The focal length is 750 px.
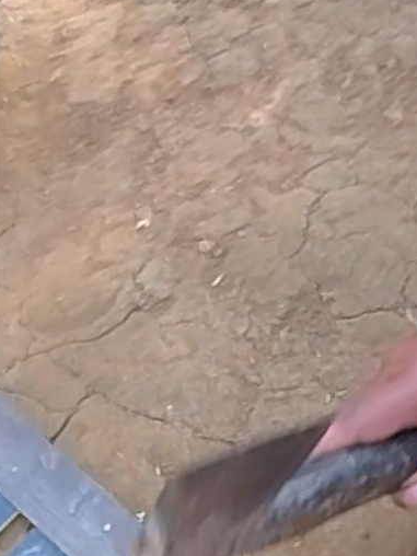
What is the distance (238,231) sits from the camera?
0.603 meters

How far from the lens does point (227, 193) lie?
0.626 meters

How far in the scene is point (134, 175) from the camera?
63.9 cm

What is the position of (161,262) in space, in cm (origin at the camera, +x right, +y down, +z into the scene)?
(-3.7, -1.1, 58.1)

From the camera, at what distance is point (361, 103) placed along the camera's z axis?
2.288ft

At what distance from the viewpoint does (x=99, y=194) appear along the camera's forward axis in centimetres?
62.8

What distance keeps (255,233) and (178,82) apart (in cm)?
19.2

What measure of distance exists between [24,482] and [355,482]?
7.77 inches

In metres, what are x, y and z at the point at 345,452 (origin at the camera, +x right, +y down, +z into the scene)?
(0.063, 0.082, 0.354)

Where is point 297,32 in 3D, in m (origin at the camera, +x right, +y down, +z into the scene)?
(0.081, -0.232, 0.756)

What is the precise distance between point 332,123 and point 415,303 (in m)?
0.195

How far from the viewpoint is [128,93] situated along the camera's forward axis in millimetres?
701

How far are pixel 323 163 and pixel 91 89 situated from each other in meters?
0.226

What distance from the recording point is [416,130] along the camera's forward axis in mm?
673

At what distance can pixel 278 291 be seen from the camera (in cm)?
57.0

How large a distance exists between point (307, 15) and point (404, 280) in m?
0.326

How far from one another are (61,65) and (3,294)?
27.4cm

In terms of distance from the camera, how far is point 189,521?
10.65 inches
